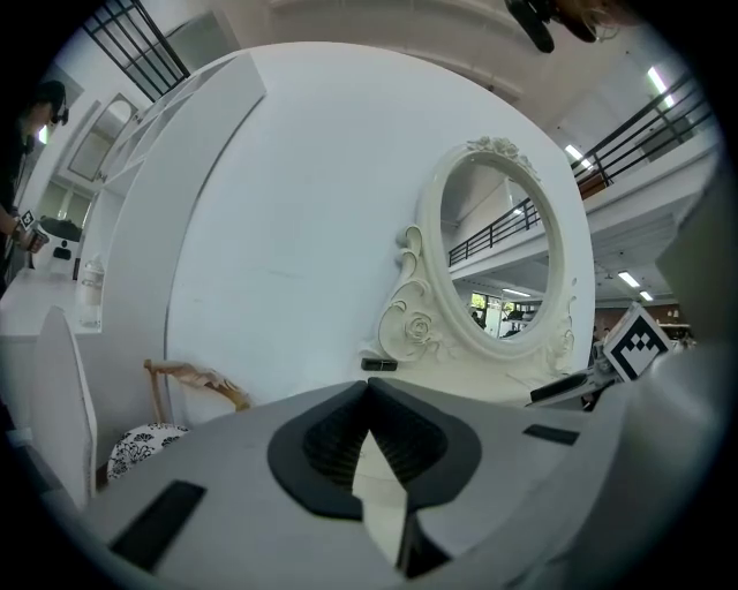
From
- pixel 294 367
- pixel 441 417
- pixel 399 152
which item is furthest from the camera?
pixel 399 152

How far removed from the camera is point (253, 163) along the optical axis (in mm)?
447

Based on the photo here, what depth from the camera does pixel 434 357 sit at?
36.1 cm

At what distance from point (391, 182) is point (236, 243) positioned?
47.5 cm

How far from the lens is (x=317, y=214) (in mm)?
431

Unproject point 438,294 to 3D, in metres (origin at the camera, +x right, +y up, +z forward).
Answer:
(0.155, -0.006, 0.360)

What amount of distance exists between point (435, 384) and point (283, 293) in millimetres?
428

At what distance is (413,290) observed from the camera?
0.370m

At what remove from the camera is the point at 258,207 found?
434 mm

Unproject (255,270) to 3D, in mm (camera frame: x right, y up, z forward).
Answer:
(-301, 58, 420)

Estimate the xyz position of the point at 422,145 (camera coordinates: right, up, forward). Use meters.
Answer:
(0.177, 0.467, 0.444)

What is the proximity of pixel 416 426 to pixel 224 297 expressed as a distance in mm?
555

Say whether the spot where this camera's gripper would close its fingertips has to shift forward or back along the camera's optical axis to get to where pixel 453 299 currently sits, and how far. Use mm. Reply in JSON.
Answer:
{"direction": "forward", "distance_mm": 247}

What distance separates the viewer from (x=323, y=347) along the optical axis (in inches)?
15.91

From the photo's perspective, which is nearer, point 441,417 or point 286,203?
point 441,417

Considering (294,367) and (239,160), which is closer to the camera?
(294,367)

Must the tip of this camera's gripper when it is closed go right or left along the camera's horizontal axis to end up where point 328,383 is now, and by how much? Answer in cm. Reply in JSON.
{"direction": "left", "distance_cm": 10.5}

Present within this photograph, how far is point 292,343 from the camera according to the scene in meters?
0.404

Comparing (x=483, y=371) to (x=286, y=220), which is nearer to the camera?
(x=483, y=371)

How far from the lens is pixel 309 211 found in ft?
1.415

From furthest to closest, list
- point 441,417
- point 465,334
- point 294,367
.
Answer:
point 294,367 > point 465,334 > point 441,417

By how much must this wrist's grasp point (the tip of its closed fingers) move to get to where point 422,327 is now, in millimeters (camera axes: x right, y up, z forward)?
(107, -22, 236)

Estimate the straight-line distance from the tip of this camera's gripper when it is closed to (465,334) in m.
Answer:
0.323

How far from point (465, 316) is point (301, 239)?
0.439 meters

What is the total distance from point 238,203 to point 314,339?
0.482 m

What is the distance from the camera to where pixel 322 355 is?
1.320 feet

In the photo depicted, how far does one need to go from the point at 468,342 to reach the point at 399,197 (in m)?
0.406
